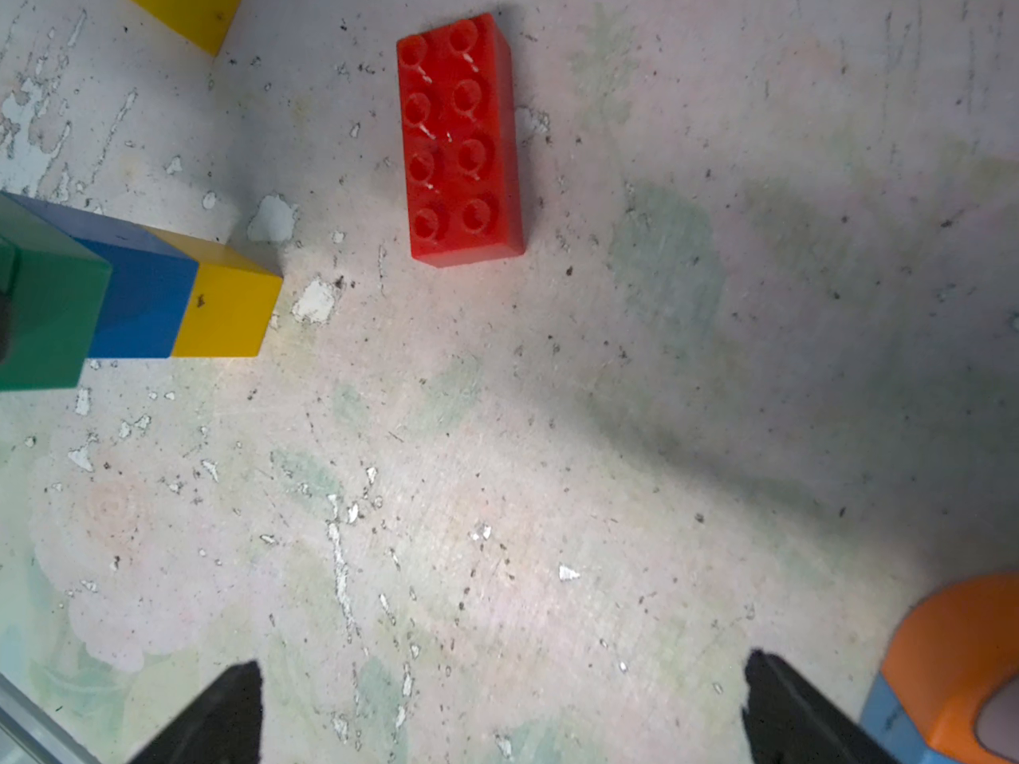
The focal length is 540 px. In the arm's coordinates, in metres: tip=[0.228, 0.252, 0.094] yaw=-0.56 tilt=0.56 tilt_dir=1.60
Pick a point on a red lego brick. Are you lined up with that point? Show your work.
Red lego brick: at (454, 61)
Where the gripper would land: (578, 543)
Gap right in the image ≈ -0.034 m
Gap up in the image ≈ 0.138 m
Image right, in the arm's axes = (cos(yaw), sin(yaw)) = (cos(-0.56), sin(-0.56)) = (0.847, -0.531)
Image up, in the arm's axes = (-sin(yaw), cos(yaw)) = (0.531, 0.847)
Move = gap right × image right + gap up × image up = -0.034 × (0.847, -0.531) + 0.138 × (0.531, 0.847) = (0.044, 0.135) m
New position = tip + move = (0.228, 0.252) + (0.044, 0.135) = (0.272, 0.387) m
Distance to move = √(0.044² + 0.135²) = 0.142 m
Lined up (within 0.02 m)? 0.142 ≥ 0.02, so no
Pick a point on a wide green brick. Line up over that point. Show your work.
Wide green brick: at (60, 283)
Where the gripper would land: (578, 543)
Gap right in the image ≈ -0.100 m
Gap up in the image ≈ 0.069 m
Image right, in the arm's axes = (cos(yaw), sin(yaw)) = (cos(-0.56), sin(-0.56)) = (0.847, -0.531)
Image up, in the arm's axes = (-sin(yaw), cos(yaw)) = (0.531, 0.847)
Move = gap right × image right + gap up × image up = -0.100 × (0.847, -0.531) + 0.069 × (0.531, 0.847) = (-0.048, 0.112) m
New position = tip + move = (0.228, 0.252) + (-0.048, 0.112) = (0.180, 0.364) m
Distance to move = √((-0.048)² + 0.112²) = 0.122 m
Lined up before moving (within 0.02 m)? 0.122 ≥ 0.02, so no
